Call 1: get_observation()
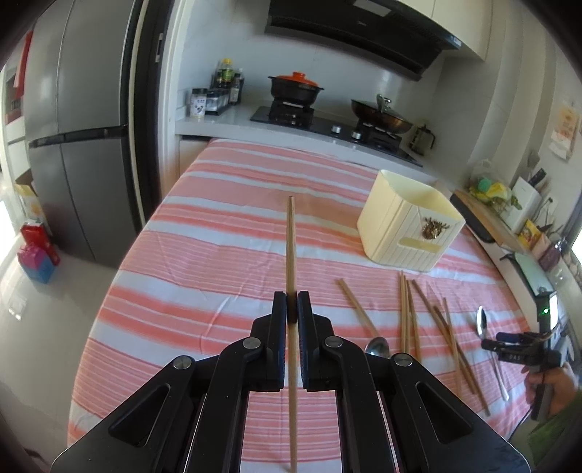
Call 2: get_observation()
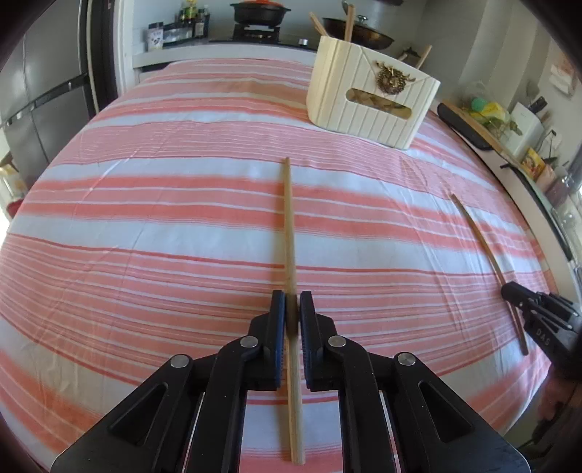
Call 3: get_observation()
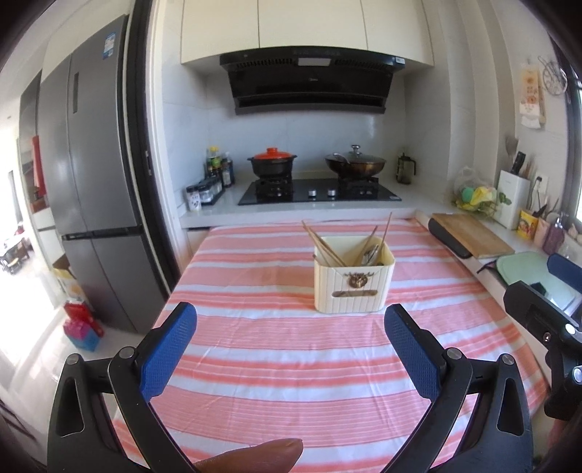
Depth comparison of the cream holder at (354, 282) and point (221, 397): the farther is the cream holder at (354, 282).
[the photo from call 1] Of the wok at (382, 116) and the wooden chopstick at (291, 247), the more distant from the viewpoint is the wok.
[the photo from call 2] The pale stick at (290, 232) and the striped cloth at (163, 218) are 0.092 meters apart.
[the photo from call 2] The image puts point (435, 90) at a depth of 0.197 meters.
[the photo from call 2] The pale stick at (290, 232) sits 0.155 meters from the camera.
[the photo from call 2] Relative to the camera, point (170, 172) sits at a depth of 0.173 meters.
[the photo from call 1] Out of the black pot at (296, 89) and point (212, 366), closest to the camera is point (212, 366).
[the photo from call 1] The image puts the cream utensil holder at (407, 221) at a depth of 0.306 meters.
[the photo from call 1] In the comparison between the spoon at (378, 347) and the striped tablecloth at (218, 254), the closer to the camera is the spoon.
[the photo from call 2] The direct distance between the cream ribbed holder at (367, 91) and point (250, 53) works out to 0.518 meters.
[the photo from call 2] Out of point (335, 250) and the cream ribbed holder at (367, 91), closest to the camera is point (335, 250).
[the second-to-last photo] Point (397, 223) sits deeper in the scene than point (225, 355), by 0.113 meters.
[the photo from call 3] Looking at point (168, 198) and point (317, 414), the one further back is point (168, 198).
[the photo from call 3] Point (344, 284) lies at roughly 0.425 meters from the camera.
